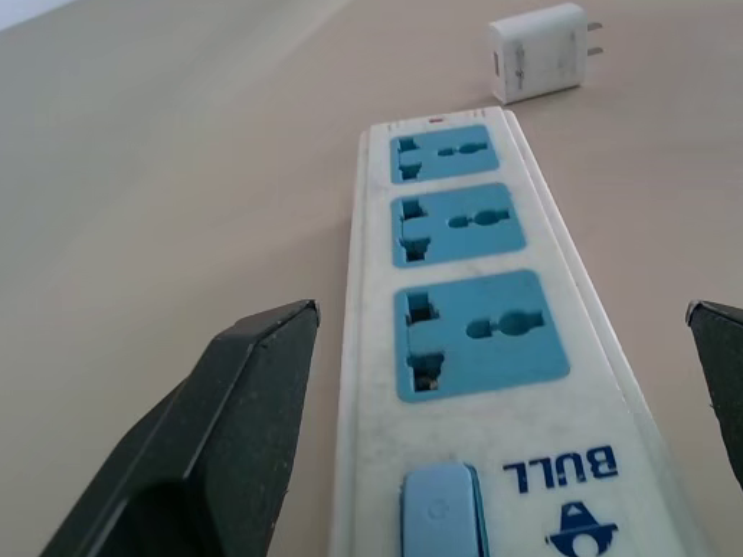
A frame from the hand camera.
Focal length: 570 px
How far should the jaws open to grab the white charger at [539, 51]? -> ~46 millimetres
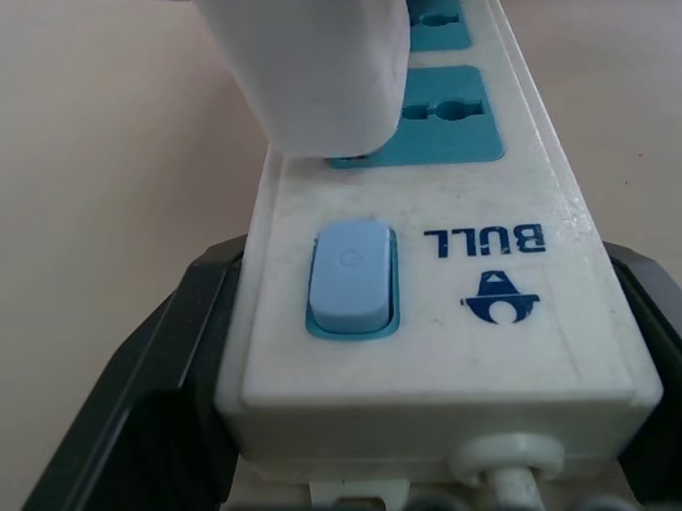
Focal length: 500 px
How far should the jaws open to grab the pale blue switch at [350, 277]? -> ~11 millimetres
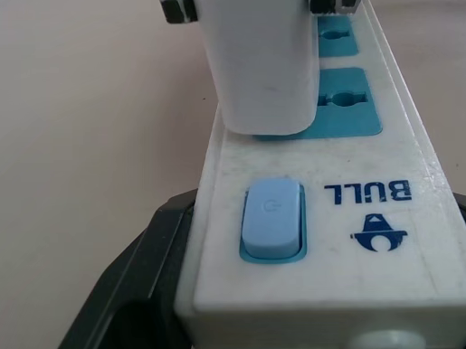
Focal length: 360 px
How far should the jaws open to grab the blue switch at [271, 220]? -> ~11 millimetres
